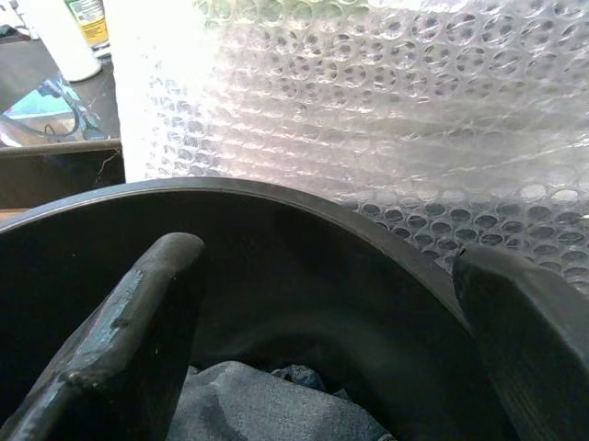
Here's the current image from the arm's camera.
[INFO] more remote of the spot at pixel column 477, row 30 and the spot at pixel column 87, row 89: The spot at pixel column 87, row 89.
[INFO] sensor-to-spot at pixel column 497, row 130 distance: 136 mm.
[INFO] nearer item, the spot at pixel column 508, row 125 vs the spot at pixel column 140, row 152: The spot at pixel column 508, row 125.
